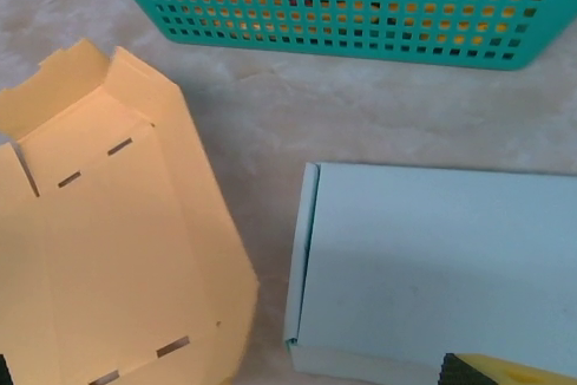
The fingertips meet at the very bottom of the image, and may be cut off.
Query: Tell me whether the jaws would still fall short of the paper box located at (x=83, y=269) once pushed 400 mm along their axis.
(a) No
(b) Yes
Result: a
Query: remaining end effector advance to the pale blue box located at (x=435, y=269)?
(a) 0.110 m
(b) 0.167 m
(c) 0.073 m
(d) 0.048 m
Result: a
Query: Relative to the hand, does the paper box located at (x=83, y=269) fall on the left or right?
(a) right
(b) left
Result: b
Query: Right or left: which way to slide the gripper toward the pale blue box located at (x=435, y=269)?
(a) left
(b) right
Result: b
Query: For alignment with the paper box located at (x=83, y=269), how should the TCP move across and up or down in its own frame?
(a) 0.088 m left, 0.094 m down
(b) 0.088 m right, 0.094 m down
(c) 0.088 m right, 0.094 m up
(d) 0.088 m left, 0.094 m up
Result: a
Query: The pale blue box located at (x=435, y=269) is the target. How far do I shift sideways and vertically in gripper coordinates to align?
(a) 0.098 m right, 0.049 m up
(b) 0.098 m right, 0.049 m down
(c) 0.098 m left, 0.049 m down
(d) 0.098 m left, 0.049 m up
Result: b
